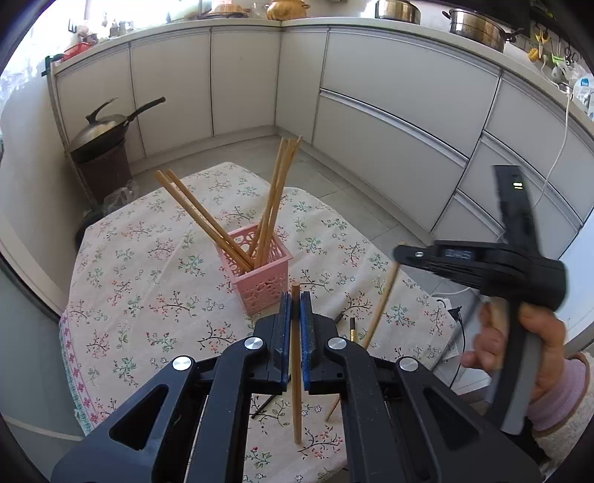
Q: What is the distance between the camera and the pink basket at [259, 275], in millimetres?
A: It's roughly 258 millimetres from the lens.
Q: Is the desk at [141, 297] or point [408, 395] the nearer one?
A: Point [408, 395] is nearer.
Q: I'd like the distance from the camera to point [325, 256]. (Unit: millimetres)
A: Point [325, 256] sits about 407 millimetres away.
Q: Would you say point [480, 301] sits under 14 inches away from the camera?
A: No
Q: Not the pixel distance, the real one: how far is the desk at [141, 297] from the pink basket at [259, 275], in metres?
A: About 0.229 metres apart.
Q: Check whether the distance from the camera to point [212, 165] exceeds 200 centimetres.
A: No
